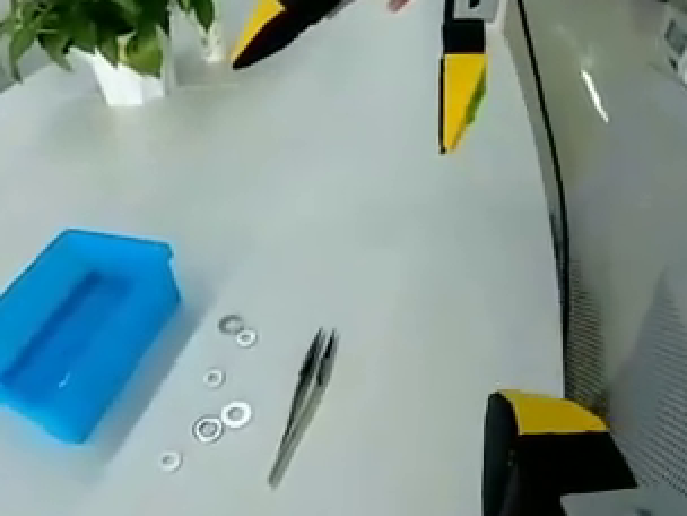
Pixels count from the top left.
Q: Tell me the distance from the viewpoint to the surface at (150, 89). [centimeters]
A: Looks like 70.9 cm.
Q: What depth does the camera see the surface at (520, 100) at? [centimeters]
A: I'd say 58.7 cm.
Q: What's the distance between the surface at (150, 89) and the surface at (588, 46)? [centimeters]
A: It comes to 303.9 cm.
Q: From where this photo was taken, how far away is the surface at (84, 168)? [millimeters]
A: About 562 mm from the camera.
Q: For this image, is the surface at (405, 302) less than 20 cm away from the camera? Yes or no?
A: No
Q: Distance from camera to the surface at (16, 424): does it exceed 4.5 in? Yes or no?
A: Yes
